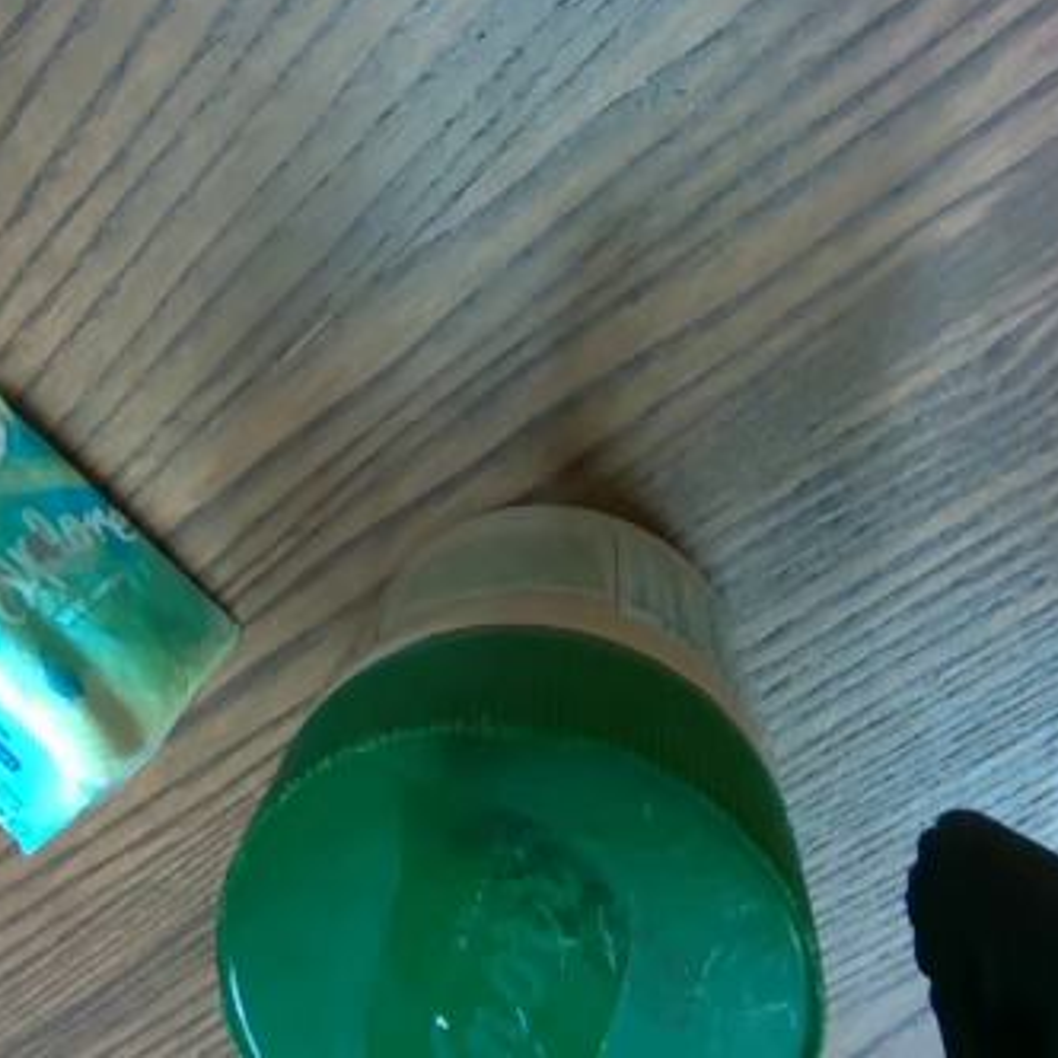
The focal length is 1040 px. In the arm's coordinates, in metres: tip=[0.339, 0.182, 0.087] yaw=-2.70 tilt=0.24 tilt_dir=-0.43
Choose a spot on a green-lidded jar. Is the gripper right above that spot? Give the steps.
Green-lidded jar: at (517, 884)
Where the gripper would land: (433, 804)
Gap right in the image ≈ 0.008 m
Gap up in the image ≈ -0.008 m
Image right, in the arm's axes = (cos(yaw), sin(yaw)) = (cos(-2.70), sin(-2.70)) = (-0.904, -0.427)
Image up, in the arm's axes = (-sin(yaw), cos(yaw)) = (0.427, -0.904)
Move = gap right * image right + gap up * image up = 0.008 * (-0.904, -0.427) + (-0.008) * (0.427, -0.904) = (-0.011, 0.004) m
New position = tip + move = (0.339, 0.182) + (-0.011, 0.004) = (0.328, 0.186) m
Length of the move = sqrt((-0.011)^2 + 0.004^2) = 0.012 m
Lined up (within 0.02 m)? 0.012 < 0.02, so yes
